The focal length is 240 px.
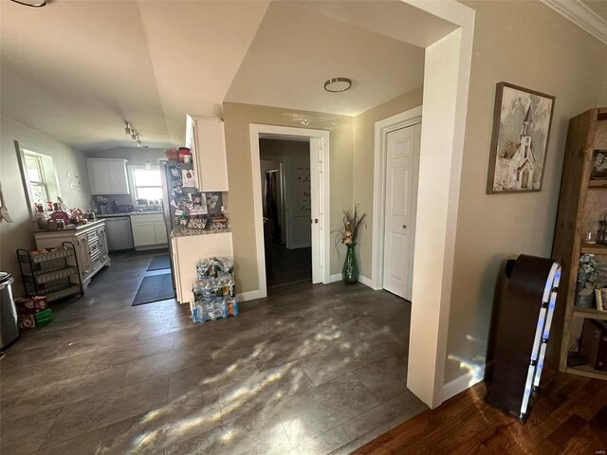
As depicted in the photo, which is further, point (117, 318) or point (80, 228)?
point (80, 228)

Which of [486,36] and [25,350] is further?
[25,350]

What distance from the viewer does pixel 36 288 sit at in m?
2.96

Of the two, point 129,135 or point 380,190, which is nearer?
point 380,190

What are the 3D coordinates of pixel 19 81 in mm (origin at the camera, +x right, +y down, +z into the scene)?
(-2708, -1388, 2316)

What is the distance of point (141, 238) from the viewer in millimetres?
5625

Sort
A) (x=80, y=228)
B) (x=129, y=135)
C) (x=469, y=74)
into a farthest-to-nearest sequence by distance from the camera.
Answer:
(x=129, y=135)
(x=80, y=228)
(x=469, y=74)

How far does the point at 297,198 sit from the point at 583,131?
440 centimetres

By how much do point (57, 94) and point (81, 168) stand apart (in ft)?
11.0

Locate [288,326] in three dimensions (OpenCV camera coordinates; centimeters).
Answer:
(-15, 101, 249)

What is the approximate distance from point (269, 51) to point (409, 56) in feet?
3.33

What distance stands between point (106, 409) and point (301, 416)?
4.17 feet

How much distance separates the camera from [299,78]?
2.12 m

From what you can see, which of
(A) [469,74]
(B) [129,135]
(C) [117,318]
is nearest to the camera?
(A) [469,74]

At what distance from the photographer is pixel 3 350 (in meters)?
2.20

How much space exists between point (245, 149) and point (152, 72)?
3.45 ft

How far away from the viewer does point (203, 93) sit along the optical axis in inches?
97.3

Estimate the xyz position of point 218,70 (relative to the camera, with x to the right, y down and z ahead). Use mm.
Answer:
(-694, -1283, 1985)

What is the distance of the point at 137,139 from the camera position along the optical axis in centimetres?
453

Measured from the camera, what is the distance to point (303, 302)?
118 inches

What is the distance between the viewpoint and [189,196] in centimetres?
319

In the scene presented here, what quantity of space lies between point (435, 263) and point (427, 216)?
0.27m

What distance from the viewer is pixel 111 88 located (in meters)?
2.50
